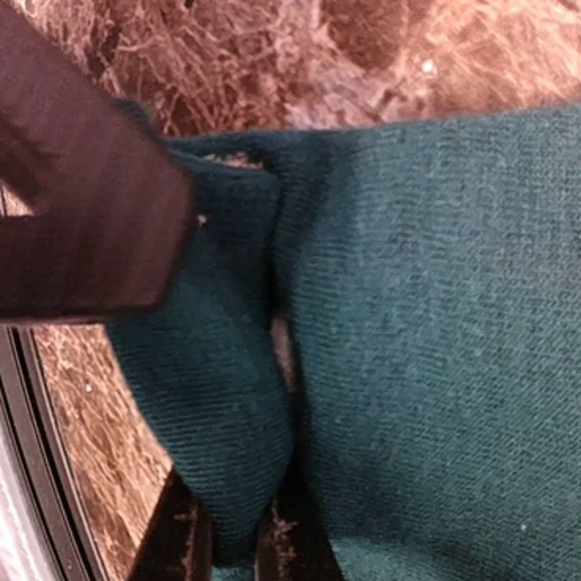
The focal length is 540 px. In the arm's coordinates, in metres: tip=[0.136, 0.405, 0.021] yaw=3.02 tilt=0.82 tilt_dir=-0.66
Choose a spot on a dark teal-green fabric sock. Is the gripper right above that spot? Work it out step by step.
Dark teal-green fabric sock: pixel (514, 290)
Where the gripper would land: (268, 464)
Offset right in the picture ≈ 0.036 m
Offset up in the picture ≈ 0.036 m
Picture right, in the arm's axes = (cos(yaw), sin(yaw)) = (cos(3.02), sin(3.02)) = (-0.993, 0.121)
Picture up, in the arm's axes = (-sin(yaw), cos(yaw)) = (-0.121, -0.993)
Move = offset right × picture right + offset up × picture up = 0.036 × (-0.993, 0.121) + 0.036 × (-0.121, -0.993) = (-0.040, -0.031) m
Goal = tip + move = (0.136, 0.405) + (-0.040, -0.031) = (0.096, 0.374) m
Distance to move = √((-0.040)² + (-0.031)²) = 0.051 m
Lined up (within 0.02 m)? 0.051 ≥ 0.02, so no
